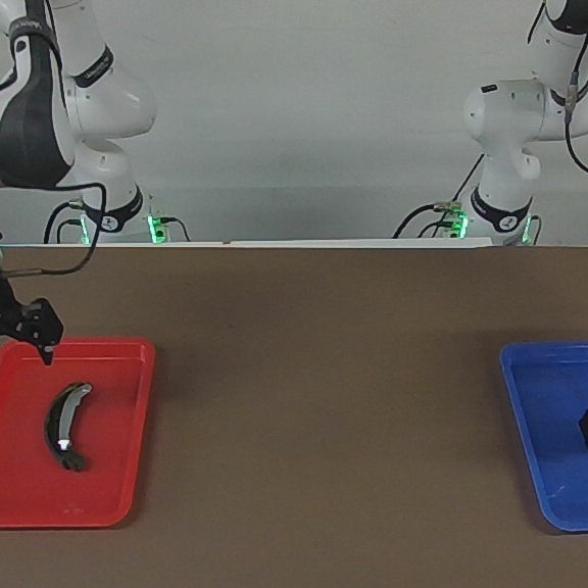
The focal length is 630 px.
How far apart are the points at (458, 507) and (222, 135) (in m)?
1.271
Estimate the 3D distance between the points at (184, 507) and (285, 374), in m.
0.281
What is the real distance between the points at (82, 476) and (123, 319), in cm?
31.2
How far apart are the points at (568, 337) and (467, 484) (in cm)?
34.3
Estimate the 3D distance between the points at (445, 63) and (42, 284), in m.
1.142
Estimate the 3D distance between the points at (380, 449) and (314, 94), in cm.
109.2
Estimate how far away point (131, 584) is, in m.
0.858
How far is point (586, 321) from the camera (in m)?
1.141
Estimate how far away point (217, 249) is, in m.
1.235
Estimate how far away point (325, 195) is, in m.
1.938
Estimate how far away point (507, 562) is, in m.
0.885
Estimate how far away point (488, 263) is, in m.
1.221
